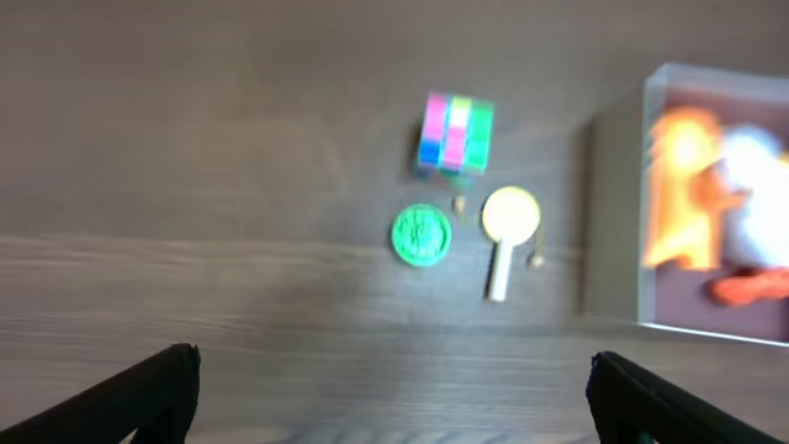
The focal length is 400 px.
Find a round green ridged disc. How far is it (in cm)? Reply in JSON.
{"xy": [421, 227], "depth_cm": 35.5}
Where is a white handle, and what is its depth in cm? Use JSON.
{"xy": [502, 259], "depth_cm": 36.2}
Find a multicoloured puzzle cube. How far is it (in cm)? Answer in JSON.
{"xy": [459, 116], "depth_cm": 33.3}
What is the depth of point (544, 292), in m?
0.371
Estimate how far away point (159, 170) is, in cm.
37.9
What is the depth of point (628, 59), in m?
0.406
